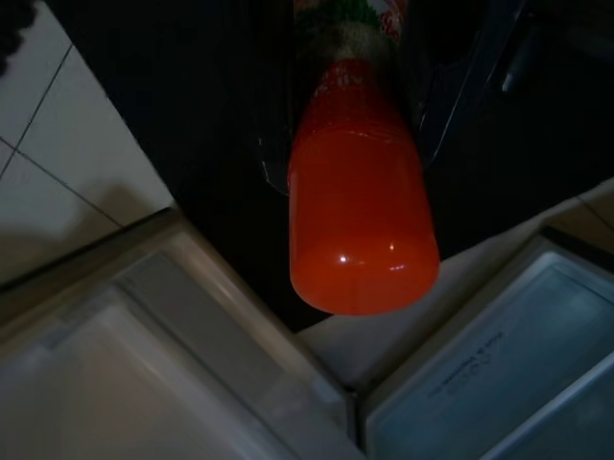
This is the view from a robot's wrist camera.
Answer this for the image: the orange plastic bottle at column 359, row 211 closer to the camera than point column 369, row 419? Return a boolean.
true
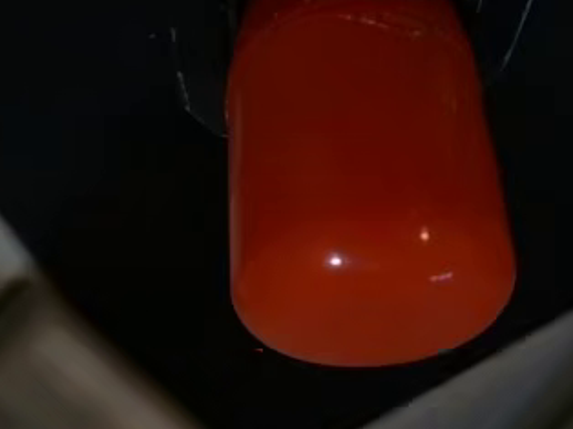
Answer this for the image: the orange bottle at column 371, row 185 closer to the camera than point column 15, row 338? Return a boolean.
true
